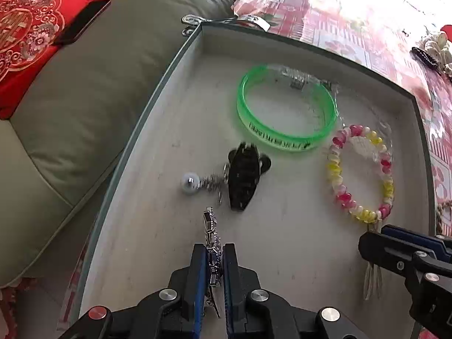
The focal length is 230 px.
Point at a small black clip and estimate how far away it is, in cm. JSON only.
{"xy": [246, 165], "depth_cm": 12.5}
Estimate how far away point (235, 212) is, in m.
0.14
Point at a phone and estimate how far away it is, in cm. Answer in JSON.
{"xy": [72, 32], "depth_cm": 34.0}
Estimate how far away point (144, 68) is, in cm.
31.9
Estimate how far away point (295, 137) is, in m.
0.14
